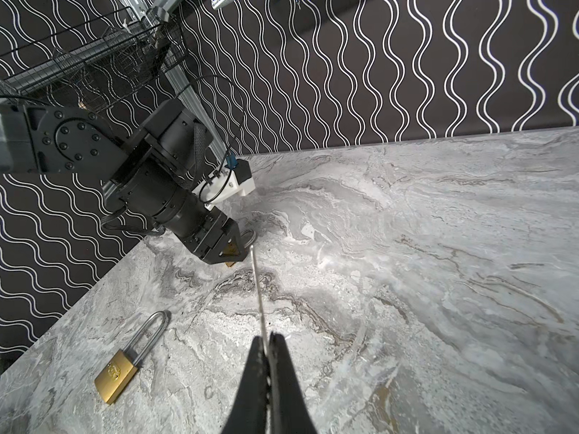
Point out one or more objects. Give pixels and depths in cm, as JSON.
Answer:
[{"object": "key", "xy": [258, 290], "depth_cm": 34.0}]

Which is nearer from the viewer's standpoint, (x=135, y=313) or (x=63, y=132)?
(x=63, y=132)

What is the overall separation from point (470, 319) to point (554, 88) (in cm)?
33.0

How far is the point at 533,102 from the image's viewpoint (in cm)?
36.7

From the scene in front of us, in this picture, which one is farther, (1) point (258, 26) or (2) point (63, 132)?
(1) point (258, 26)

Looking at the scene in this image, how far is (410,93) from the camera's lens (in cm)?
43.7

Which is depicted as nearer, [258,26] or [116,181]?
[116,181]

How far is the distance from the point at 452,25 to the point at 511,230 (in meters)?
0.278

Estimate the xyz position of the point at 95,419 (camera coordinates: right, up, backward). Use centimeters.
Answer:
(-24.8, -24.3, -29.4)

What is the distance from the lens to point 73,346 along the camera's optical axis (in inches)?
16.33

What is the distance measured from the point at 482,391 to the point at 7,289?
31.59 inches

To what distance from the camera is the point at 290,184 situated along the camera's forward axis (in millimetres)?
508

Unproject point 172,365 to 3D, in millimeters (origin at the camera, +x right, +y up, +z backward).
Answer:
(-154, -182, -309)

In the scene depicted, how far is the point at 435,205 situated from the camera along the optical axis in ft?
1.077

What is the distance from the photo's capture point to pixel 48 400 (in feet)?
1.138

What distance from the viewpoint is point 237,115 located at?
705 millimetres

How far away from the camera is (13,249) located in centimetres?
47.4

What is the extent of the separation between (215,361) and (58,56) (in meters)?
0.681
